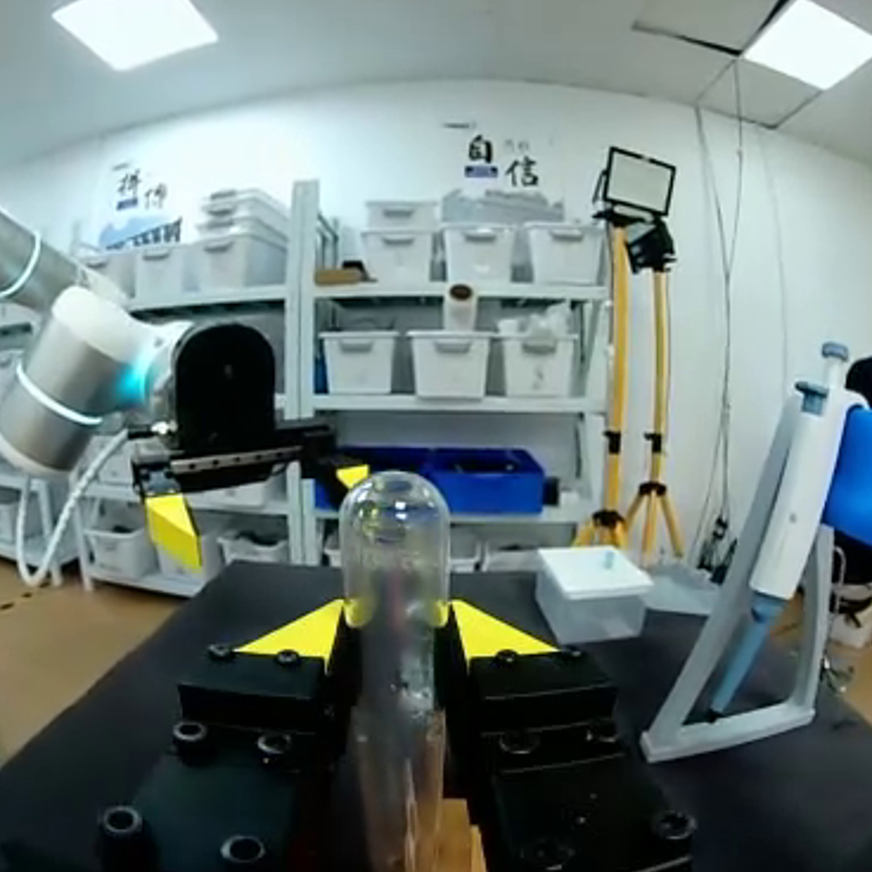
> When the white box @ (x=361, y=356) is moved to the white perforated tip rack @ (x=588, y=572), does it go right or left in the photo?
right
> Can you confirm whether the white box @ (x=361, y=356) is narrower than 0.6 m?
yep
> Considering only the image's vertical axis, to reach the white perforated tip rack @ (x=588, y=572), which way does the white box @ (x=361, y=356) need to move?
down
> Which way does the white box @ (x=361, y=356) need to move relative to the camera to reach the white perforated tip rack @ (x=588, y=572), farther or closer?
closer
